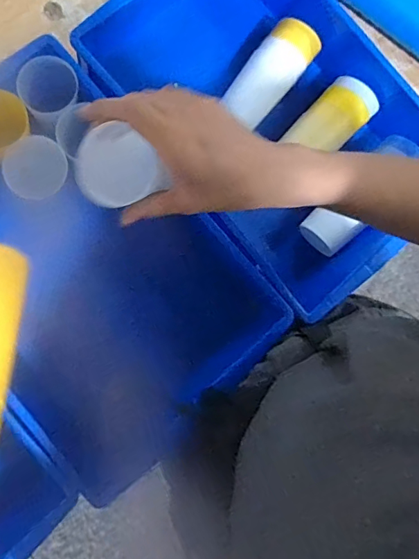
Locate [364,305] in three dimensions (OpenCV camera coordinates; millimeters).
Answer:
(174, 21, 572)

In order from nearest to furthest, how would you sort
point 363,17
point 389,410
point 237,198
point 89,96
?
point 389,410 → point 237,198 → point 89,96 → point 363,17

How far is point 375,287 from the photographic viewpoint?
60.98 inches

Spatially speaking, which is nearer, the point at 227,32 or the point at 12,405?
the point at 12,405

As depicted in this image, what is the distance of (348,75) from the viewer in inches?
22.70

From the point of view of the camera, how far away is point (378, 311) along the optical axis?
572mm

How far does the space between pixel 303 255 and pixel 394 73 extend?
0.237 m

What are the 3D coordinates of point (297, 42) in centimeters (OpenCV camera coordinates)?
(10.8, -28.9, 52.9)

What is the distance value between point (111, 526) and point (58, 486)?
104.0 cm

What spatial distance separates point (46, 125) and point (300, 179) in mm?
266

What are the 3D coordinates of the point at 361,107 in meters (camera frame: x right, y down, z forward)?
(0.186, -0.215, 0.560)

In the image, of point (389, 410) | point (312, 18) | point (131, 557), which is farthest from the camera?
point (131, 557)

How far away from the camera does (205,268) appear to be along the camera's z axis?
20.57 inches

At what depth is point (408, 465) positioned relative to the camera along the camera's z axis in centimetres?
25.8

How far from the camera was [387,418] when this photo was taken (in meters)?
0.272

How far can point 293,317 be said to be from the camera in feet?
1.675

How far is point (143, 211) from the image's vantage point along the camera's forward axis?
33.6 cm

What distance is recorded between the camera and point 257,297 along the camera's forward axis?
51.1cm

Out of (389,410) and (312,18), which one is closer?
(389,410)

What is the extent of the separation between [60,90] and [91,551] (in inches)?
51.40

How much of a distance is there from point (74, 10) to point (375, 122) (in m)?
0.420

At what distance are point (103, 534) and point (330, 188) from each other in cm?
134.0
